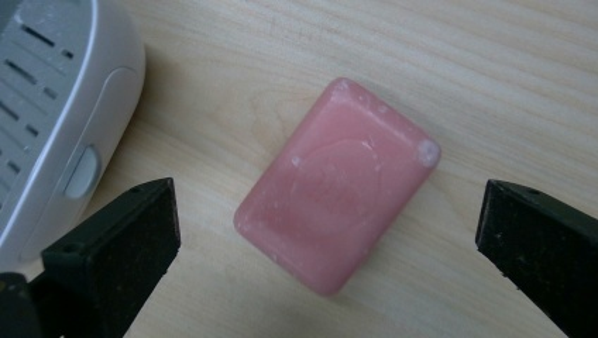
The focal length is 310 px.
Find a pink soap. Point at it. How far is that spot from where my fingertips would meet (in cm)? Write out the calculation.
Where the fingertips would meet: pixel (322, 186), depth: about 11.2 cm
Pink soap: pixel (339, 185), depth: about 11.8 cm
Forward = object depth - fingertip depth = 11.8 - 11.2 = 0.6 cm
Right of the fingertips: about 0.7 cm
Down from the fingertips: about 0.0 cm
Total distance = sqrt(forward^2 + right^2 + down^2) = sqrt(0.6^2 + 0.7^2 + 0.0^2) = 0.9 cm
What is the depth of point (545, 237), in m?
0.069
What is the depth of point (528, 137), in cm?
14.0
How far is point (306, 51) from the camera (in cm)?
14.8
